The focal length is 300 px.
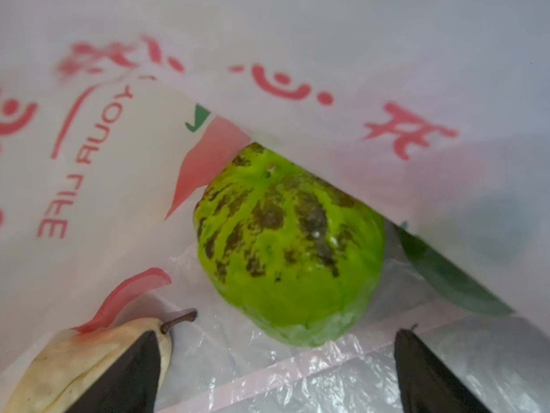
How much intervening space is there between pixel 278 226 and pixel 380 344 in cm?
9.1

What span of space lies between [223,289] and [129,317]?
0.398 ft

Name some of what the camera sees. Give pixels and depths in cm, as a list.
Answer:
- green bumpy fruit [289,241]: 8.2 cm
- cream pear [70,369]: 14.4 cm

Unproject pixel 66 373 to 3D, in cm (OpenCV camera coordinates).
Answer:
(-9.5, 7.0, 14.3)

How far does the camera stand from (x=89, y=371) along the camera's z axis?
5.71 inches

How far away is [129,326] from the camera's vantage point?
0.160 m

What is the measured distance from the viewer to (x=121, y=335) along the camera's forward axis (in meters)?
0.155

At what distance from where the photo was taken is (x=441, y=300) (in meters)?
0.133

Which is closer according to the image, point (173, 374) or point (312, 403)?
point (312, 403)

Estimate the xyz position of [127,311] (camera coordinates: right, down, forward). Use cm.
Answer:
(-8.9, 5.8, 18.6)

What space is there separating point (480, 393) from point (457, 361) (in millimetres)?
13

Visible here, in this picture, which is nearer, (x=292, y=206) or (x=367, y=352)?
(x=292, y=206)

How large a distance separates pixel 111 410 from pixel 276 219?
0.186ft

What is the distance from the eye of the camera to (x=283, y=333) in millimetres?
95

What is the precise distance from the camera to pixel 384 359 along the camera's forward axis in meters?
0.140

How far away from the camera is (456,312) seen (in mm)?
131

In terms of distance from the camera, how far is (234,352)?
16.4cm

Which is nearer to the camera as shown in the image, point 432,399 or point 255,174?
point 432,399
